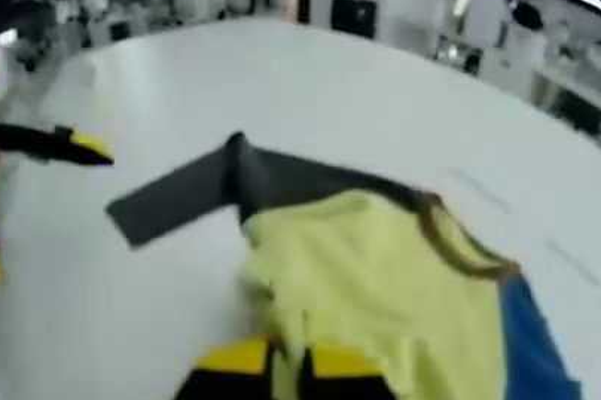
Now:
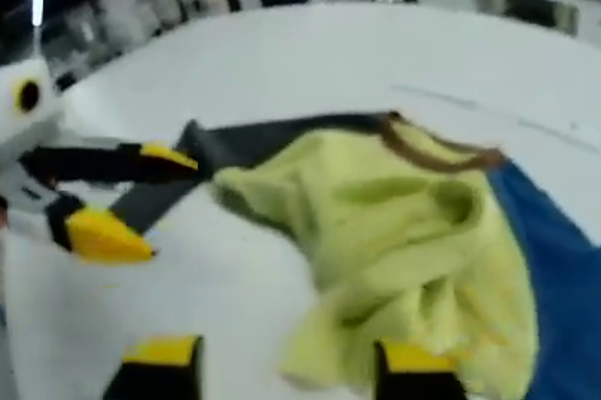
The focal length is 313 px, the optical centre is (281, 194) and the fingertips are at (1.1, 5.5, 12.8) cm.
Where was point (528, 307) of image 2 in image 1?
out of view
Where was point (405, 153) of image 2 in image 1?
[434, 242]
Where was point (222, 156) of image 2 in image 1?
[257, 183]
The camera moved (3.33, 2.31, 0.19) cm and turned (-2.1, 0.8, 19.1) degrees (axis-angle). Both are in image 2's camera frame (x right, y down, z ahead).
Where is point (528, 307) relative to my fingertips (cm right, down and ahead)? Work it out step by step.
In image 1: out of view, so can't triangulate
Estimated depth ≈ 13.6 cm
Right of the camera ≈ 15.0 cm
Down from the camera ≈ 6.8 cm
Offset = (right, down, depth) - fingertips = (15.0, 6.8, 13.6) - (1.1, 5.5, 12.8) = (13.9, 1.3, 0.8) cm
Is that point where the fingertips would close? no
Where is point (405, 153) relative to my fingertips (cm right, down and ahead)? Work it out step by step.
In image 1: (434, 242)
Lens distortion: too large to triangulate
Estimated depth ≈ 27.1 cm
Right of the camera ≈ 11.5 cm
Down from the camera ≈ -3.8 cm
Offset = (right, down, depth) - fingertips = (11.5, -3.8, 27.1) - (1.1, 5.5, 12.8) = (10.4, -9.3, 14.3) cm
Is that point where the fingertips would close? no
